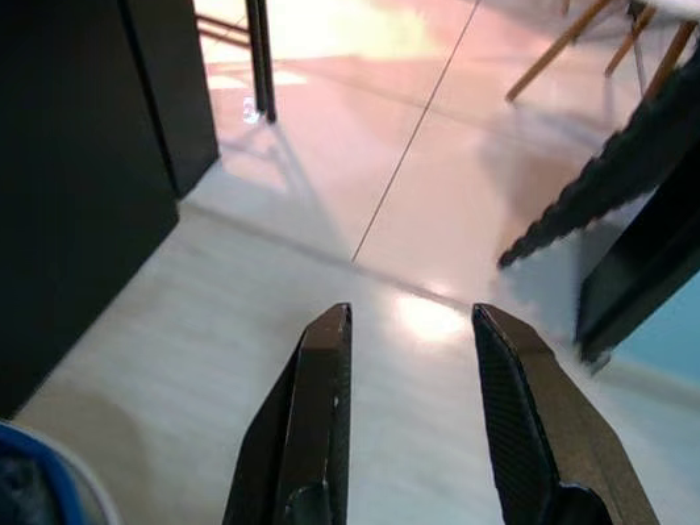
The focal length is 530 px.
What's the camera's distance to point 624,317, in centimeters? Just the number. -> 80.7
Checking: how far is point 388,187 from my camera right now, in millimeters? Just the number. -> 1124
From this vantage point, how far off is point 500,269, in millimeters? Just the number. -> 1029
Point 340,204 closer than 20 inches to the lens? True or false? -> false
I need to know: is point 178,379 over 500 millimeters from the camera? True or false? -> true
